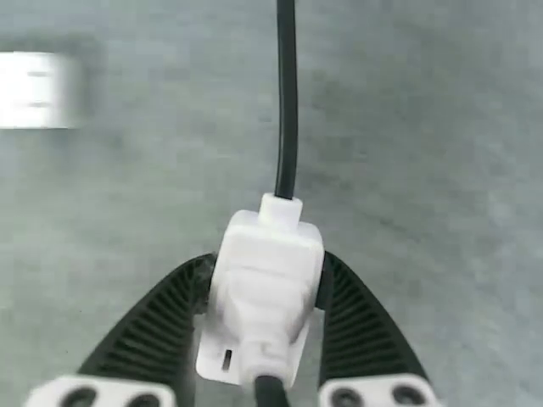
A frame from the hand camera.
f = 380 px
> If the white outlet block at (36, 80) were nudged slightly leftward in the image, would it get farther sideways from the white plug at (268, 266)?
yes
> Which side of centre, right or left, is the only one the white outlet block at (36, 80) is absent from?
right
